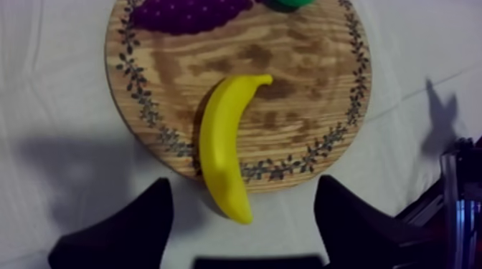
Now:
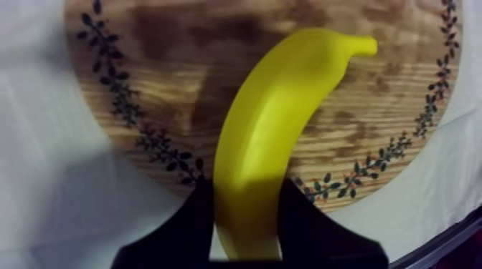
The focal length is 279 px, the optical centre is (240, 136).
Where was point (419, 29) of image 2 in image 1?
[336, 54]
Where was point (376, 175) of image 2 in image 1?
[326, 154]
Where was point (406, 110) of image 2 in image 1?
[337, 107]
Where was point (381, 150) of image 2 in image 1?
[324, 136]
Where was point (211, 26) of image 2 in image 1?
[201, 63]
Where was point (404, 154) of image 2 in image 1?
[343, 138]
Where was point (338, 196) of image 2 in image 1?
[300, 171]
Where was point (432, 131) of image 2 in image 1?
[361, 120]
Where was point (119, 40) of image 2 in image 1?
[144, 70]
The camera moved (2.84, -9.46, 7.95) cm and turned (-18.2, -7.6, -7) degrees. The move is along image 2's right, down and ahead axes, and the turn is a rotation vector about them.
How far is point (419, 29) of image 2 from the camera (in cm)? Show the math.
In image 1: (336, 54)
Lens distortion: too large to triangulate
Depth by eye ≈ 19.5 cm
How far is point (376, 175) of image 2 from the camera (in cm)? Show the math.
In image 1: (326, 154)
Lens distortion: too large to triangulate
Depth by eye ≈ 21.4 cm
